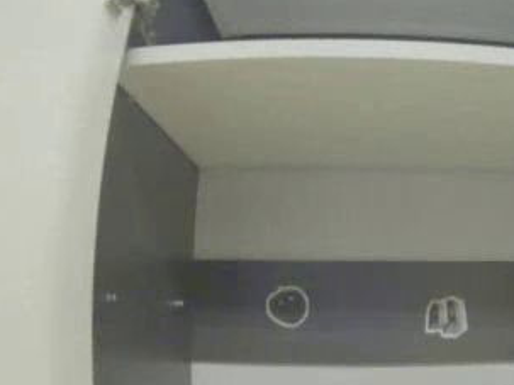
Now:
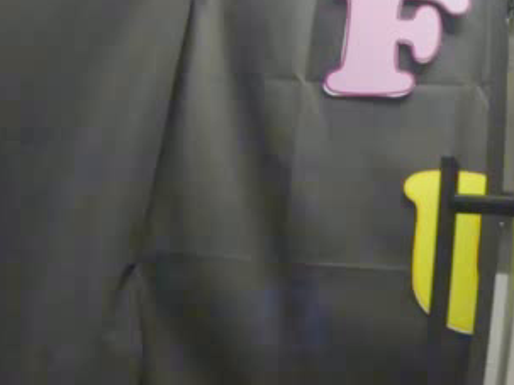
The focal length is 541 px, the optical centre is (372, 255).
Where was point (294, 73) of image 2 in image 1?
hidden
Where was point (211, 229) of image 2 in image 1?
out of view
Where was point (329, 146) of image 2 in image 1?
hidden
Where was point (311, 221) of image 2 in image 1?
hidden
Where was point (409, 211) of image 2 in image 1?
hidden
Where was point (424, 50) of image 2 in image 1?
hidden
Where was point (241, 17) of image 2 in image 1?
out of view
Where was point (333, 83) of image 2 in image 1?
hidden
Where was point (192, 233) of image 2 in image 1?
out of view
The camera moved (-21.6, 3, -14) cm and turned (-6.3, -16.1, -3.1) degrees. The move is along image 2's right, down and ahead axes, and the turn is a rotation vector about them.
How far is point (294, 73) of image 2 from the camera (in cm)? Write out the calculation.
Same point in image 1: hidden, so can't triangulate
Depth: about 104.7 cm
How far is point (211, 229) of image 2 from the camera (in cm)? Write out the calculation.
Same point in image 1: out of view, so can't triangulate
Depth: about 100.4 cm
